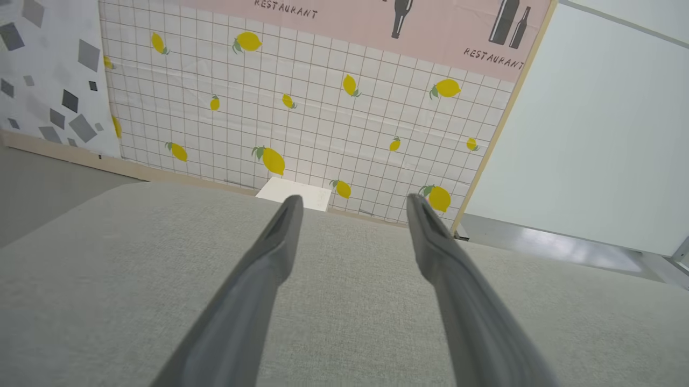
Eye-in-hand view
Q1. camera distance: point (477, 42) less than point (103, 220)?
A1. no

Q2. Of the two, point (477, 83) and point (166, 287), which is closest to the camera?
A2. point (166, 287)

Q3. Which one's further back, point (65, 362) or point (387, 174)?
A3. point (387, 174)

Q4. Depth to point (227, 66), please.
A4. 79.2 cm

